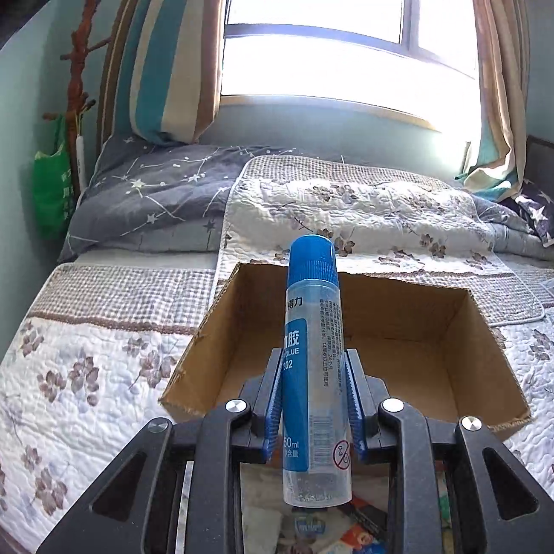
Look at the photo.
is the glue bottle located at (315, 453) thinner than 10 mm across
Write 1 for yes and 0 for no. 0
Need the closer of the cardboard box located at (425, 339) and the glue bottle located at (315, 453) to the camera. the glue bottle
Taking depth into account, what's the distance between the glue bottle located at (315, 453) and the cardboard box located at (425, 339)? 366 mm
